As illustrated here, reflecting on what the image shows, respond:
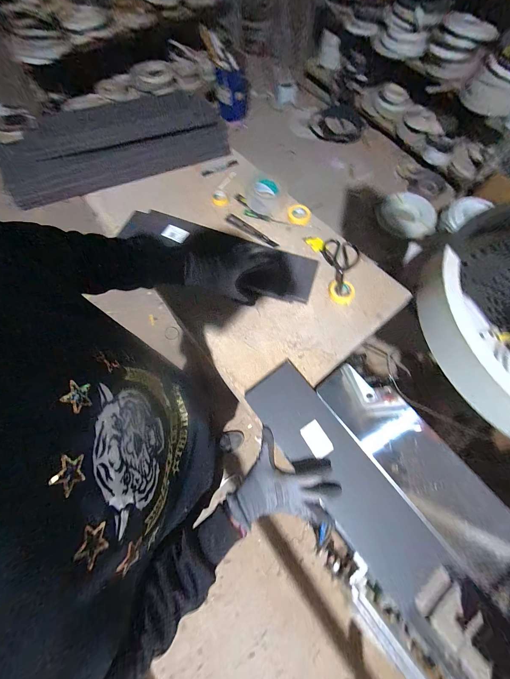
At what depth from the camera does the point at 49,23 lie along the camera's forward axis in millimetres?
1321

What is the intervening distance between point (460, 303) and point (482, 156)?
1.934 metres

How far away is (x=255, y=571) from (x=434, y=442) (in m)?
1.269

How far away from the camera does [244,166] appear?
31.24 inches

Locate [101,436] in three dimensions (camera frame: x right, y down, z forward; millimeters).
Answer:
(-139, 87, 229)

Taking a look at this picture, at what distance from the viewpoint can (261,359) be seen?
581 mm

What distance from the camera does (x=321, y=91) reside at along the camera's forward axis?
195.5 centimetres

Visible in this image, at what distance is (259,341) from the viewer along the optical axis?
59.6 centimetres

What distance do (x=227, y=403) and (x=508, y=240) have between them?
4.586 ft

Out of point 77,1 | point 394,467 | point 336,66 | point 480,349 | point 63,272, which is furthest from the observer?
point 336,66

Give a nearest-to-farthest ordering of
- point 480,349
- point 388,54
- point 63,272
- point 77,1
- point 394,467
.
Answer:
point 63,272
point 394,467
point 480,349
point 77,1
point 388,54

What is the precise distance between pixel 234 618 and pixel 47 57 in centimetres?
309.9

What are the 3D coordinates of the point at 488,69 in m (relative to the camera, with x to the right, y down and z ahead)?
(1.429, -1.655, 1.398)

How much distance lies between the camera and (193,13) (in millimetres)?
1695

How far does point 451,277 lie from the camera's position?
23.45 inches

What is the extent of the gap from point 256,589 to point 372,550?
3.794 ft

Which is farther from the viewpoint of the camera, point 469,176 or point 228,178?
point 469,176

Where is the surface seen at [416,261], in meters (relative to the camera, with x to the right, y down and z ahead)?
(0.485, -0.237, 0.715)

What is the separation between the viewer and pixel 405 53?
61.07 inches

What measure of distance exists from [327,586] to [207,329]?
4.529 ft

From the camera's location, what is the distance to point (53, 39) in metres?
1.306

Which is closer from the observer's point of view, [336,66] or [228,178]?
[228,178]

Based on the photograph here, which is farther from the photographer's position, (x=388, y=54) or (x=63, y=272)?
(x=388, y=54)
